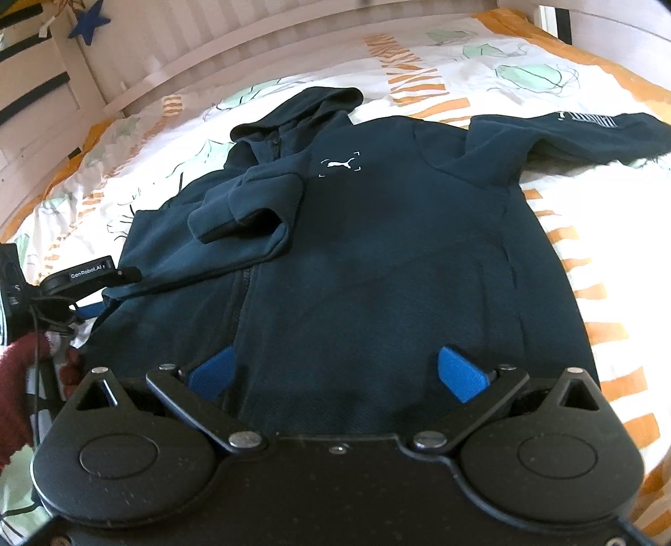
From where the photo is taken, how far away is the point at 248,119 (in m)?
0.567

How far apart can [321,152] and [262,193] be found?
0.139m

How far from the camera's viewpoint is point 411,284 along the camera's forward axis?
18.7cm

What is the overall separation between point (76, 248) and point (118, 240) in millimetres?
177

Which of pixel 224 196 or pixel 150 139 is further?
pixel 150 139

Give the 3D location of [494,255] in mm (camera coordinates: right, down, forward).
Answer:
(97, -12, 180)

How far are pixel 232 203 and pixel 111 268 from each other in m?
0.126

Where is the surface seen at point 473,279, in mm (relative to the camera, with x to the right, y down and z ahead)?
(79, 2, 175)

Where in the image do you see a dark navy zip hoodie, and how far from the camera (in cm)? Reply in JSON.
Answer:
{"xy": [378, 261], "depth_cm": 20.9}

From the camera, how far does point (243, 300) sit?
0.221 m

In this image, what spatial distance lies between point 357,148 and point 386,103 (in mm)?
172

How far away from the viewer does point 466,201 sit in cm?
21.4

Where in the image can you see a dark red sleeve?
[16,374]

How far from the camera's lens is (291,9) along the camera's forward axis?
81.3 centimetres

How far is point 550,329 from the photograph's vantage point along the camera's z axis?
13.5 cm

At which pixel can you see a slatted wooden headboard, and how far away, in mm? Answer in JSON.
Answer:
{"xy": [234, 46], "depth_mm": 903}

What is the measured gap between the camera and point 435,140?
0.957ft

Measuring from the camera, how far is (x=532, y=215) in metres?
0.185

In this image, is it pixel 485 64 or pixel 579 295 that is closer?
pixel 579 295

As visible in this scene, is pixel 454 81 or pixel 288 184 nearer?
pixel 288 184
